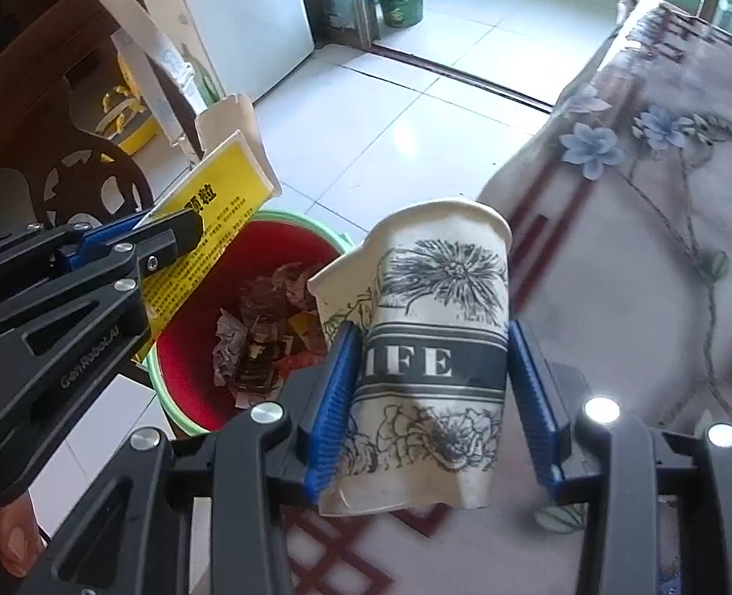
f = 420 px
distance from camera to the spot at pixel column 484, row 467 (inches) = 3.8
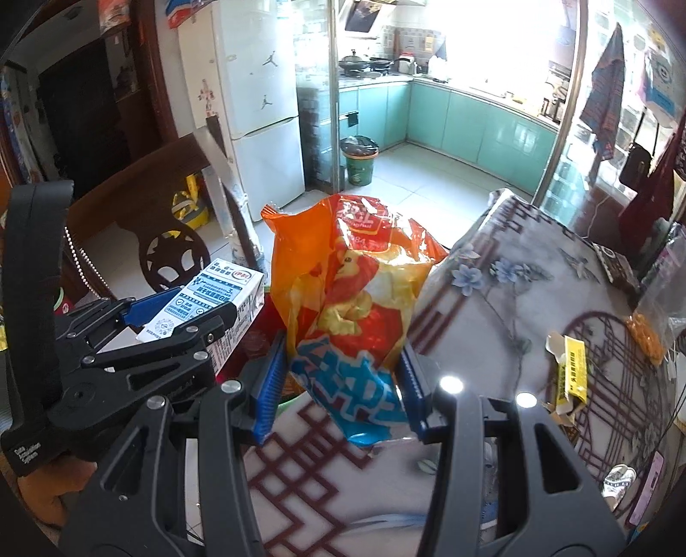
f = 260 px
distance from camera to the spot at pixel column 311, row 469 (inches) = 8.8
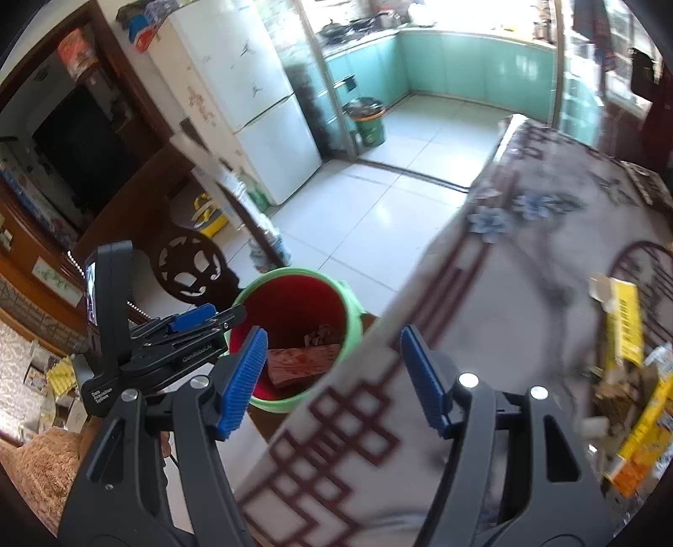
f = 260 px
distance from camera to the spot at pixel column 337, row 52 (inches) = 55.9
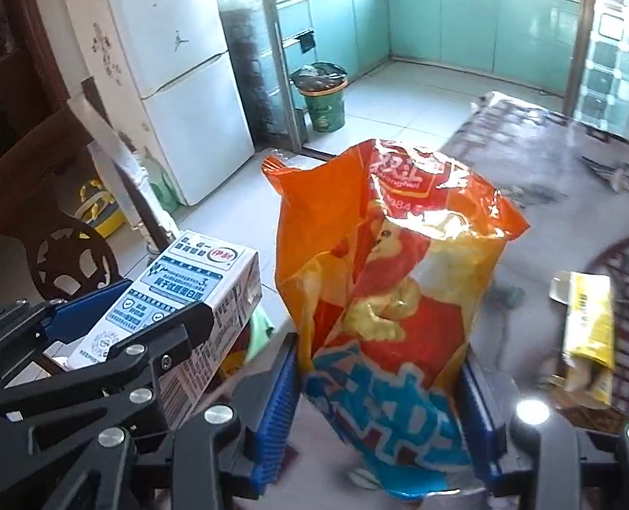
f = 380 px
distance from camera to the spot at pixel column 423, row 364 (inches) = 3.8
